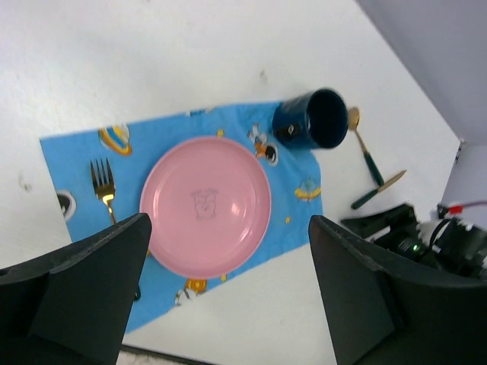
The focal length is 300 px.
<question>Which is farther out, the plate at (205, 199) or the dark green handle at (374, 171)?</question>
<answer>the dark green handle</answer>
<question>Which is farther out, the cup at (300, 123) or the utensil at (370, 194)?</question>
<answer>the utensil</answer>
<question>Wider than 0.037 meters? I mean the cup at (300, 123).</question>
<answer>yes</answer>
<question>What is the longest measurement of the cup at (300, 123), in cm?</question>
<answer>about 11.4 centimeters</answer>
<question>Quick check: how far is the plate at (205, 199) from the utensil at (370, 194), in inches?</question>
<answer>about 14.9 inches</answer>
